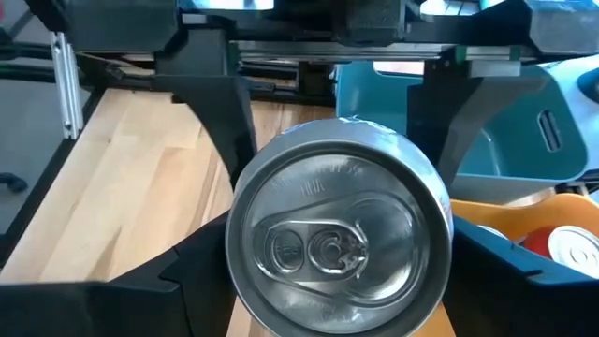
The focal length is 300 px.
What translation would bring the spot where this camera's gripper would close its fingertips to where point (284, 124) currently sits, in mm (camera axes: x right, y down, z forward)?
(-44, -89, 382)

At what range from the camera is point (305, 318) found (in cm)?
8.2

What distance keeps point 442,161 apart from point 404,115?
38.6 cm

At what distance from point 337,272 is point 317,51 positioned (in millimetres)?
81

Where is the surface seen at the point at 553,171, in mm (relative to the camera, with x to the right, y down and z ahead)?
(294, 4, 357)

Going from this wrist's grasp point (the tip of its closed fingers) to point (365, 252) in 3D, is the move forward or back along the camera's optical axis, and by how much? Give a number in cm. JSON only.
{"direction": "back", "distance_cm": 2.8}

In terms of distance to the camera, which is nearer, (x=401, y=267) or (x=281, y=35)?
(x=401, y=267)

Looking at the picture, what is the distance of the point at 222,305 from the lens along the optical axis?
0.085 metres

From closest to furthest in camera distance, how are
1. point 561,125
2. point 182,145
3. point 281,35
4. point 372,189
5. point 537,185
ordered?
point 372,189, point 281,35, point 537,185, point 561,125, point 182,145

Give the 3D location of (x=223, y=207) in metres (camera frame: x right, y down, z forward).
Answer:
(-0.114, 0.053, 0.418)

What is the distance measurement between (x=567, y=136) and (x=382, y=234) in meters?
0.403

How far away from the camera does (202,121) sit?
0.355 ft

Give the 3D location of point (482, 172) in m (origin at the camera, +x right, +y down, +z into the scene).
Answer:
(0.260, 0.006, 0.445)

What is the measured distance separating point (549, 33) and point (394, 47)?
51 mm

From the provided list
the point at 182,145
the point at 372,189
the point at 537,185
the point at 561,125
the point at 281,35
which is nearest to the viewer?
the point at 372,189

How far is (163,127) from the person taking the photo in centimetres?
48.4

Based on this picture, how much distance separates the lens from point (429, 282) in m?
0.079

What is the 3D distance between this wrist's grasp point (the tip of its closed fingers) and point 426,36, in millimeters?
81

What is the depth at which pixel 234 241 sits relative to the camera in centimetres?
8.2

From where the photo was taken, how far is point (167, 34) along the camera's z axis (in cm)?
8.9

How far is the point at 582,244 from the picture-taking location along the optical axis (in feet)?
0.886

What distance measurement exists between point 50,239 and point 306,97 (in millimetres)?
410

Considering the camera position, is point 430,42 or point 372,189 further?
point 430,42

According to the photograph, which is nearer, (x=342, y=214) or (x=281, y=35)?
(x=342, y=214)

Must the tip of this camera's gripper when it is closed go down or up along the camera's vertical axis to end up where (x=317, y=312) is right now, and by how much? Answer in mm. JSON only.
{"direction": "down", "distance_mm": 20}

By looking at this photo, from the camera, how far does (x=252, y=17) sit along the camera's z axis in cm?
10.6

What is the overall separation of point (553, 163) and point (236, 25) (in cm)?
41.4
